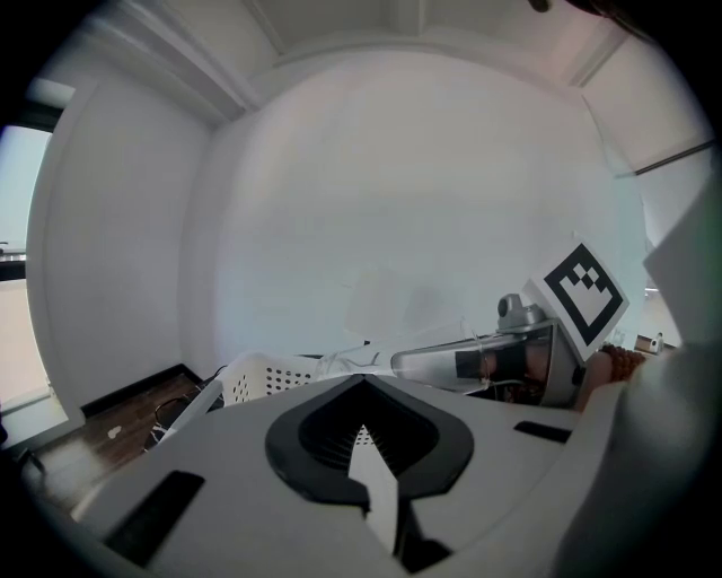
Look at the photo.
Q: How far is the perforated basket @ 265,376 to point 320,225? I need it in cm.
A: 58.5 cm
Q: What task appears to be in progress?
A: No particular task can be clearly determined from this photo.
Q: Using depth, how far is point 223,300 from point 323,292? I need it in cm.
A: 62.1 cm
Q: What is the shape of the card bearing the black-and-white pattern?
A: The card is approximately square and appears tilted.
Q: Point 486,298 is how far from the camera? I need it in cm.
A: 57.9 cm
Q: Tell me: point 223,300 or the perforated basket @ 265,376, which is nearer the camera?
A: the perforated basket @ 265,376
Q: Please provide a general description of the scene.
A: The photo is a wide-angle view of a room with plain white walls and a window at the left edge. In the foreground is a pale surface with a black-rimmed piece in its centre, and beyond it are a white container with holes, a clear container and a card with a black-and-white pattern. A patch of dark floor is visible at the lower left.
